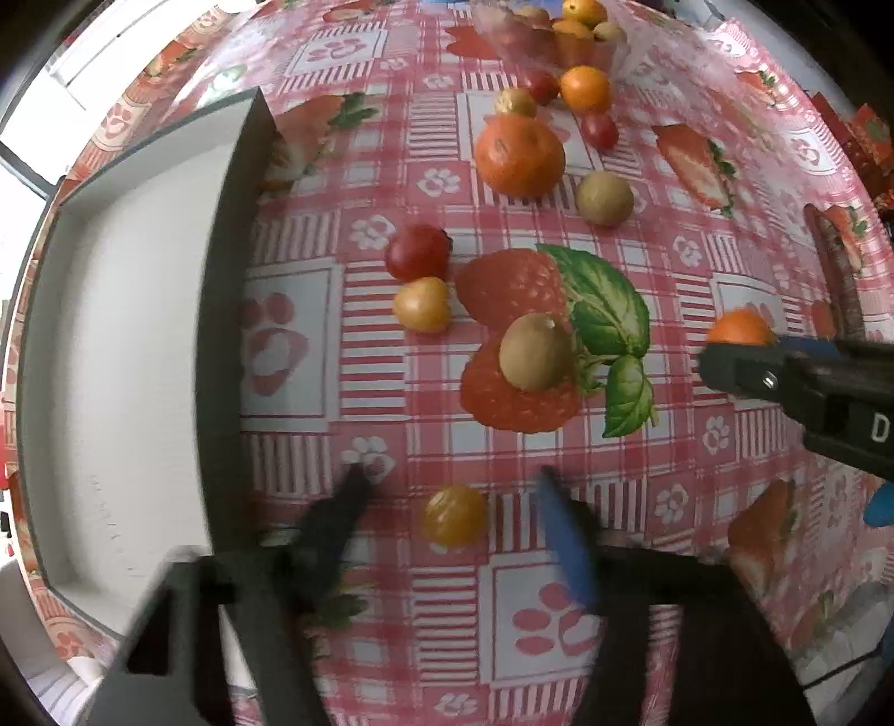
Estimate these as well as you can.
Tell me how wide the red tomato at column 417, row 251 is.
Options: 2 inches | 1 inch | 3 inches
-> 1 inch
